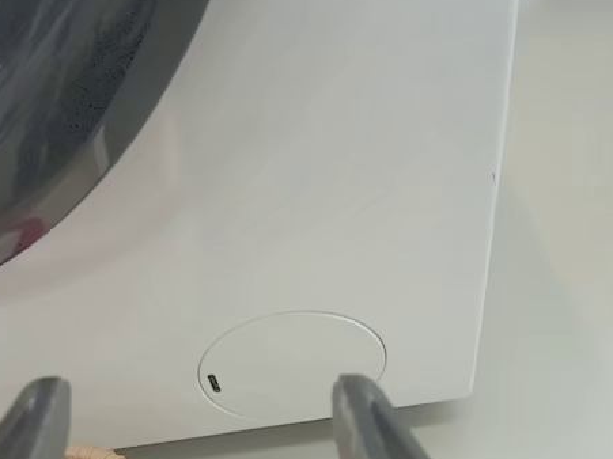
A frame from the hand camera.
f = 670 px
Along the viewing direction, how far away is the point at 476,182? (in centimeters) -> about 31.5 cm
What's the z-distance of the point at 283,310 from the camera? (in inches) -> about 13.6 in
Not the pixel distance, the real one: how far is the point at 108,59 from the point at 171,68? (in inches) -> about 0.8 in
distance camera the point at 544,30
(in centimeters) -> about 80.4 cm
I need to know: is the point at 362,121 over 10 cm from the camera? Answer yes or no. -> yes
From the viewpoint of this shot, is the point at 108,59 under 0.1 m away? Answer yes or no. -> no
